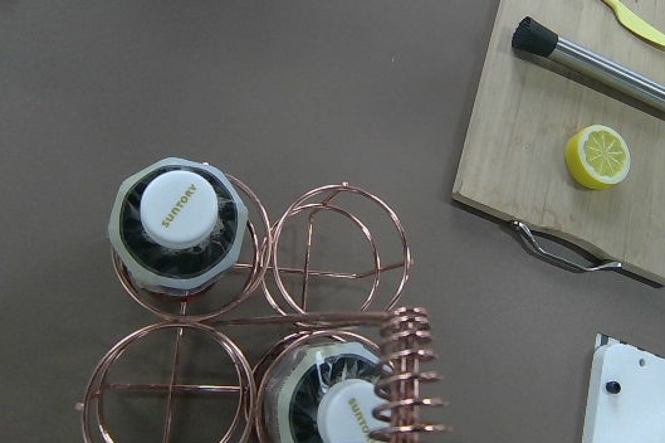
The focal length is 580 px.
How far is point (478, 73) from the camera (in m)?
0.582
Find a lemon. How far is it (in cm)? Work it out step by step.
Pixel: (596, 152)
Edges: (583, 129), (611, 185)
Apparent size = √((611 − 583)² + (185 − 129)²) = 63 px
Real size ≈ 5.8 cm
Depth = focal length × real size / apparent size = 580 × 5.8 / 63 = 53.4 cm
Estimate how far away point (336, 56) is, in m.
0.541
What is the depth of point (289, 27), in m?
0.536
